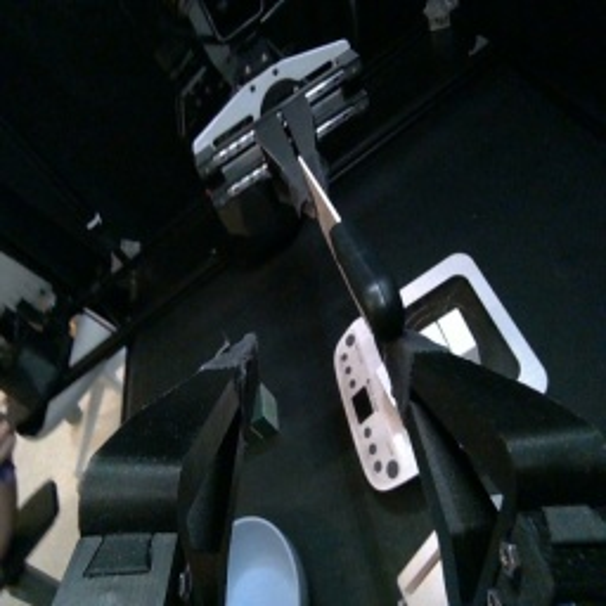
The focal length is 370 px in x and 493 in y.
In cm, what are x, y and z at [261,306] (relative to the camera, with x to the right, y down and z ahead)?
(-7.0, 0.7, 60.4)

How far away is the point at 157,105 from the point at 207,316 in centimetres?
33.3

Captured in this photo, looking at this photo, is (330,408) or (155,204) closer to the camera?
(330,408)

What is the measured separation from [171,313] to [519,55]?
0.689m

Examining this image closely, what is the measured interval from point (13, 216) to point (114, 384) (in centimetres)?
31.6

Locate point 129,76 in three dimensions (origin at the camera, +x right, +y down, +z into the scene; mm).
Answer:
(-326, -312, 683)

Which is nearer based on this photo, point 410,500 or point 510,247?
point 410,500

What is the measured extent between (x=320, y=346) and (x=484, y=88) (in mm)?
428

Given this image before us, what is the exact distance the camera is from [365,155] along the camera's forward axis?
665mm

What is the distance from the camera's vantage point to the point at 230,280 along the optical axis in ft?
2.215

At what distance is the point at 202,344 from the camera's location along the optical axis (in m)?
0.625

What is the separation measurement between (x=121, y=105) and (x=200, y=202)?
0.204 m

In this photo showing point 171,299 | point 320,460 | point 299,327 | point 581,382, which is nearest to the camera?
point 581,382

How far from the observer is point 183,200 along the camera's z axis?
0.830 m

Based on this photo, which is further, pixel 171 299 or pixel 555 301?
pixel 171 299

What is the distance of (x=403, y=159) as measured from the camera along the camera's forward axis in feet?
2.021

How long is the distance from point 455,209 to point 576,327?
19.5 cm

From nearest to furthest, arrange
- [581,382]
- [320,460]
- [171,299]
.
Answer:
1. [581,382]
2. [320,460]
3. [171,299]

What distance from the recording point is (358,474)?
15.96 inches

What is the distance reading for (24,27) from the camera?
610 mm

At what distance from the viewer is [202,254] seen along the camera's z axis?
29.42 inches

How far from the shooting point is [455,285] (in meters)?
0.430

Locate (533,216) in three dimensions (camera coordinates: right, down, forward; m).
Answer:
(0.284, -0.079, 0.457)
